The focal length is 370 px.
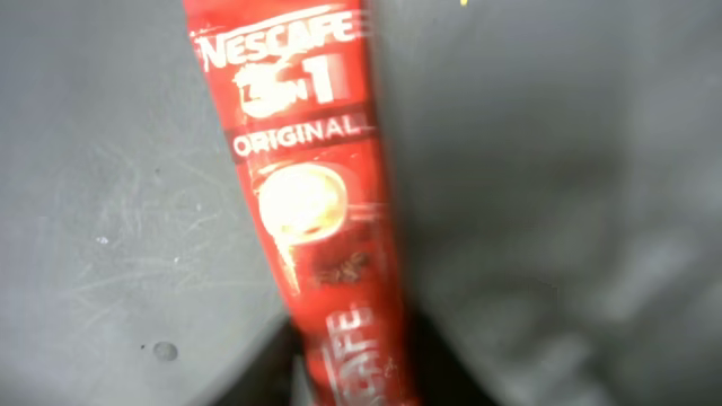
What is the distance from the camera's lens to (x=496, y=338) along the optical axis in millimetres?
98

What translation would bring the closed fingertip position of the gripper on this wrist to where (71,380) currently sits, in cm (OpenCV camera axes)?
(-8.2, 1.7, 0.8)

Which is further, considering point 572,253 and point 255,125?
point 572,253

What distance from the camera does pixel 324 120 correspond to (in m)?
0.069

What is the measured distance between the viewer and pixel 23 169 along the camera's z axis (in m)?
0.084

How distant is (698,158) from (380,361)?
82 mm

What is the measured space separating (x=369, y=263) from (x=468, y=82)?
0.043 metres

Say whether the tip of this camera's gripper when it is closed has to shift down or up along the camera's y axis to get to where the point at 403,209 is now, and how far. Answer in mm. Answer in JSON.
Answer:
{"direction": "up", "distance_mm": 32}

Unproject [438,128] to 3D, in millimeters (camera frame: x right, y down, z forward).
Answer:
(17, -17, 80)

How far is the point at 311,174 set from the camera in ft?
0.232

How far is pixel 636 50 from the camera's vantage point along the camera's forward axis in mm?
73

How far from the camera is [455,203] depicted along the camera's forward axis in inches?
3.41

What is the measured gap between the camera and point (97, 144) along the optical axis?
8.2 centimetres

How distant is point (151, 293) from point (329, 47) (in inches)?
2.99

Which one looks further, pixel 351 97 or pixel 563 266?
pixel 563 266

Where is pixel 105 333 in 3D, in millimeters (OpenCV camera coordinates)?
(-70, 35, 98)

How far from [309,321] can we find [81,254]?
0.204 feet

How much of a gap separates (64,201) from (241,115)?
2.10 inches

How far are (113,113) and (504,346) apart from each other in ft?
0.367

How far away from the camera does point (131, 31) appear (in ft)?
0.243

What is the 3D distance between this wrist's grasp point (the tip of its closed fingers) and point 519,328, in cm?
4.3

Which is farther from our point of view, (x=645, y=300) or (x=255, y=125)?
(x=645, y=300)

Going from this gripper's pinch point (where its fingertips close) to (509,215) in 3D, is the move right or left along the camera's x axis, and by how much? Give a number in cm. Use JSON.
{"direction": "right", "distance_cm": 3.6}

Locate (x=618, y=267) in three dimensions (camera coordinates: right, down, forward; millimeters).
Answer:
(64, 16, 90)

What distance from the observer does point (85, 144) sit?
82mm
